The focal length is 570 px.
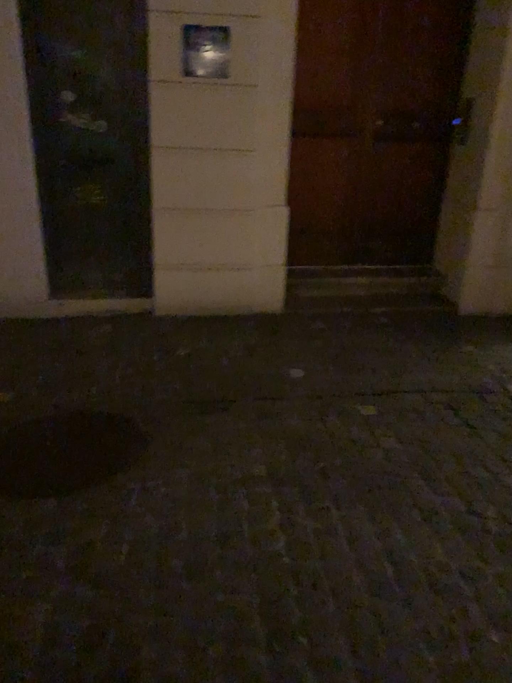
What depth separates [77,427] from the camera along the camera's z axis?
2.65 meters

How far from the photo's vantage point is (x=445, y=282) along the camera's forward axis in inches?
177

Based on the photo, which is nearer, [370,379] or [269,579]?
[269,579]

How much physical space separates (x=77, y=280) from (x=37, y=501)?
2.22m

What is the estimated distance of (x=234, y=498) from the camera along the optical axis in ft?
7.02

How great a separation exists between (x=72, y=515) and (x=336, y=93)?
11.4 ft

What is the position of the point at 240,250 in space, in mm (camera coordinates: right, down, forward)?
(-103, -573, 3918)

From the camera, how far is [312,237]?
456cm

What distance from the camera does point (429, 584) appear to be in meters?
1.75

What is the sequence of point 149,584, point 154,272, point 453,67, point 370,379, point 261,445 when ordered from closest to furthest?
point 149,584 < point 261,445 < point 370,379 < point 154,272 < point 453,67

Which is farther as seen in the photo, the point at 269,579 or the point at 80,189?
the point at 80,189

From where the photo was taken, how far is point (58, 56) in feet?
11.6

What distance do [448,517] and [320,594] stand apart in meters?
0.65

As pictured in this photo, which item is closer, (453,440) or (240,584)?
(240,584)

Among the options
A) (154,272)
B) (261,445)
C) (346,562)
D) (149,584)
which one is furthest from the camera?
(154,272)

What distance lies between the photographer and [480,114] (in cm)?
403

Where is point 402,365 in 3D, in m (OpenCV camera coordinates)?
(0.89, 0.19, 3.42)

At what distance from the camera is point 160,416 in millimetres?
2760

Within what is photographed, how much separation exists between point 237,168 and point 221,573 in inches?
105

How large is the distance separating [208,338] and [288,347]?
52 cm

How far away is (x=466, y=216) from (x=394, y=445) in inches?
92.1

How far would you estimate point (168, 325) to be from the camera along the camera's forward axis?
3812 mm

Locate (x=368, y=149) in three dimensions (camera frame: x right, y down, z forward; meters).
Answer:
(0.87, -1.42, 4.39)
